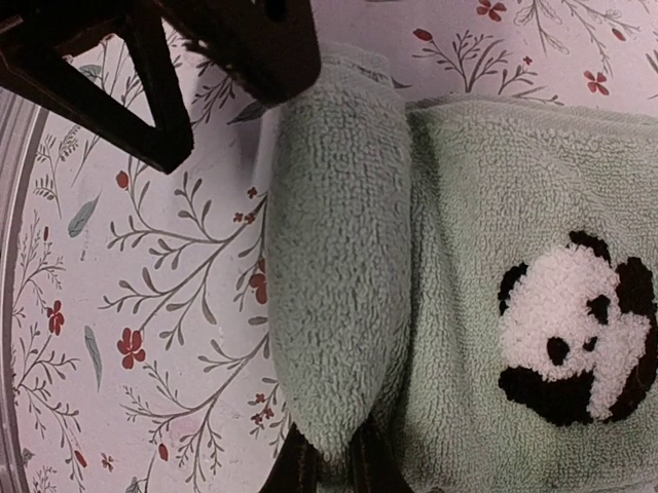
Operator: Please verify whether the lens is less than 4 cm from point (x=569, y=355).
Robot: nope
Operator: Distance, point (x=27, y=188) to point (x=233, y=241)?
Robot: approximately 17.1 cm
Operator: Say whether point (x=233, y=241) sits closer to the lens than point (x=27, y=188) does.
Robot: yep
Operator: Distance from point (x=34, y=134) to point (x=569, y=355)?
Robot: approximately 30.8 cm
